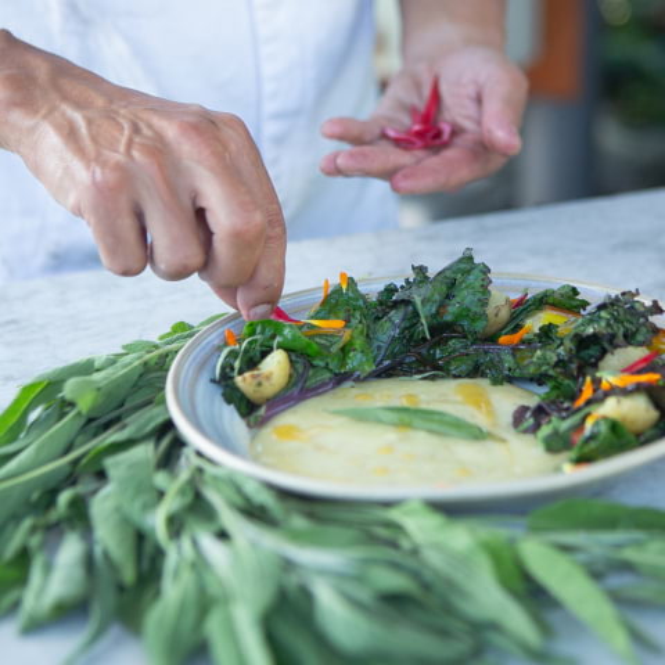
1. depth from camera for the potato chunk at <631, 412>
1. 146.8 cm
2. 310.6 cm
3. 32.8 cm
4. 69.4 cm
4.
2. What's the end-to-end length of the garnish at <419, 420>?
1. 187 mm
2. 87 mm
2.
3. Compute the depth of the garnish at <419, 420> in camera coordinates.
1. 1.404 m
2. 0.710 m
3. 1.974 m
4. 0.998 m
2.
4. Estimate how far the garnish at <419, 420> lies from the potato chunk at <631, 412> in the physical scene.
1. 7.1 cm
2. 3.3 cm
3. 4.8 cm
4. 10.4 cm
4.
